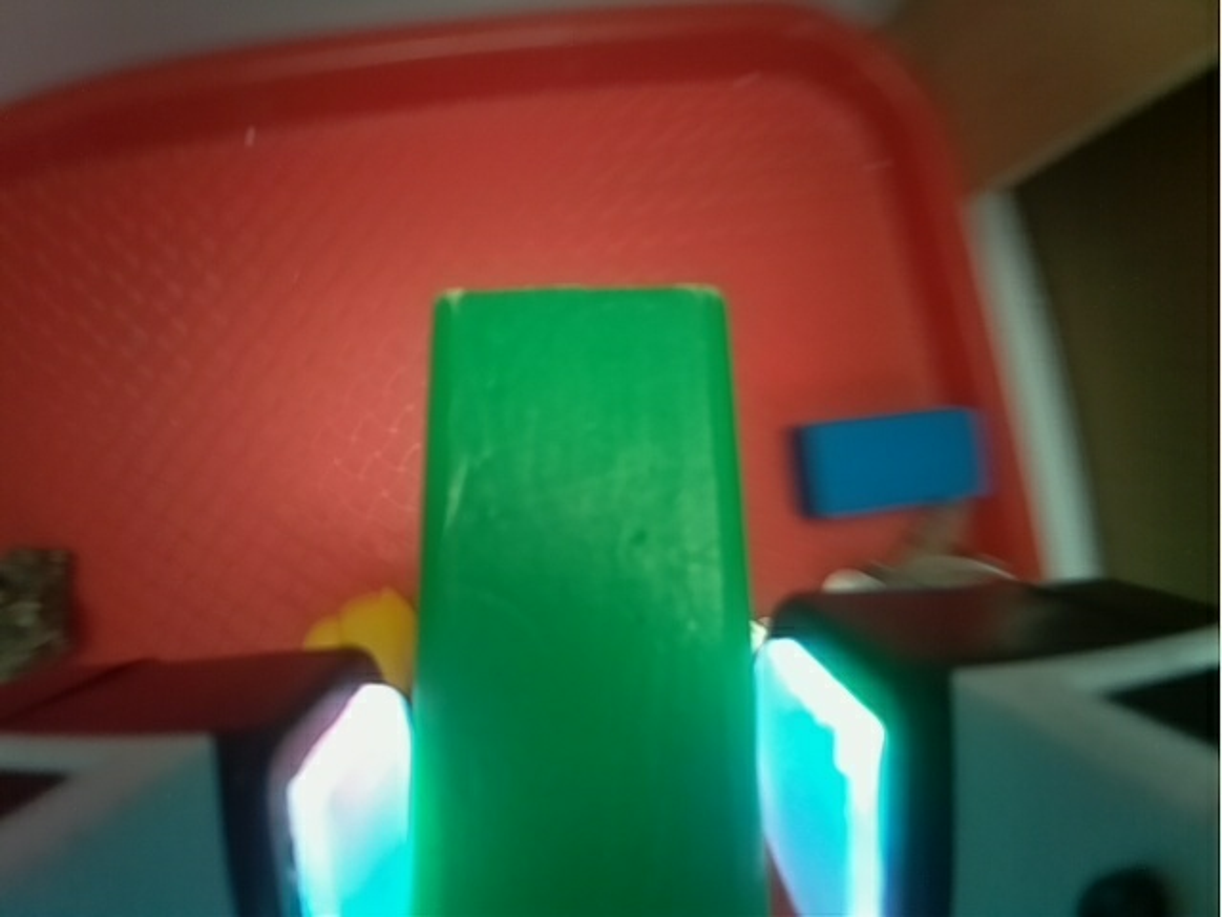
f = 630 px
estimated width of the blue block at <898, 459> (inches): 1
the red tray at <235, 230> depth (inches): 7
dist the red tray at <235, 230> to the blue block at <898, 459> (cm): 22
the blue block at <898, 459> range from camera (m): 0.20
